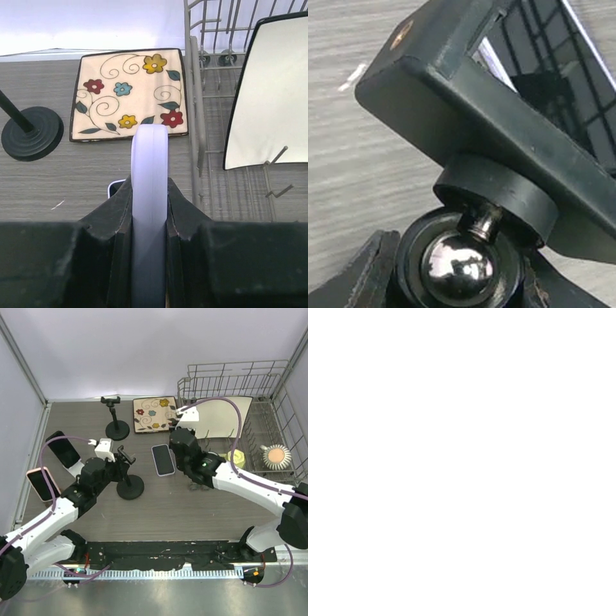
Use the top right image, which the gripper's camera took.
(1) Of pixel [487, 45] and the phone stand located at [487, 129], which sits deeper in the scene?
Solution: Pixel [487, 45]
(2) Of pixel [585, 51] and pixel [482, 274], which sits deeper in the scene?
Solution: Pixel [585, 51]
(3) I want the one farther from the camera, pixel [418, 137] or pixel [515, 42].
Solution: Pixel [515, 42]
(4) In this picture, how far from the camera is pixel [329, 301]?
Solution: About 9.0 centimetres
(5) In this photo, does pixel [311, 93] lie less than 50 centimetres from the point the shot was taken from?
Solution: Yep
(6) how far pixel [487, 45] from the phone stand located at [487, 129]
Solution: About 24.7 centimetres
